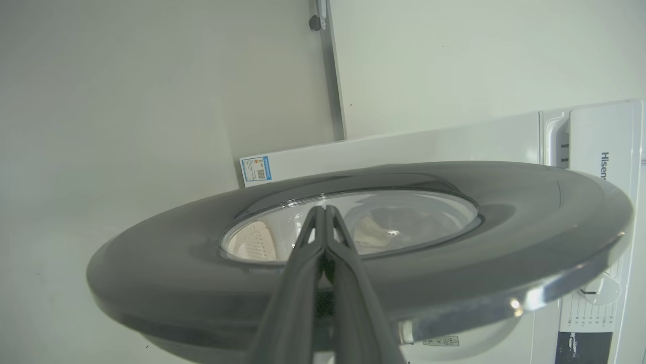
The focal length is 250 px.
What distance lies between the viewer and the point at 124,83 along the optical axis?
0.518 m

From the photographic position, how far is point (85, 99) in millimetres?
456

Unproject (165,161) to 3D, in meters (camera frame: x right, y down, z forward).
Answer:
(-0.385, -0.079, 0.588)

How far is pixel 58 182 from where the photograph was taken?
16.26 inches

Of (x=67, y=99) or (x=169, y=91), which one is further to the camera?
(x=169, y=91)

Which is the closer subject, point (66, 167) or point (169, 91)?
point (66, 167)

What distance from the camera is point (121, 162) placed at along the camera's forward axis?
50.5 cm

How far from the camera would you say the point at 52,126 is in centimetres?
41.0

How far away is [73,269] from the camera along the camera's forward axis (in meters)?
0.421

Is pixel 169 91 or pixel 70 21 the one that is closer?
pixel 70 21

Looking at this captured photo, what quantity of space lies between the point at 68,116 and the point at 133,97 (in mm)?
134

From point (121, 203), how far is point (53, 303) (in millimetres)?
205

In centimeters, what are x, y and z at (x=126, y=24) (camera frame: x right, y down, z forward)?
(-44.7, -38.7, 52.7)

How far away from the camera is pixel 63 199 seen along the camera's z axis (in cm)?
41.7

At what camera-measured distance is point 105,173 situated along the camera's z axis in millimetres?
478

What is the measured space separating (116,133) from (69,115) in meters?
0.080

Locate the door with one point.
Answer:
[453,228]

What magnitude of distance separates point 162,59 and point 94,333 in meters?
0.624
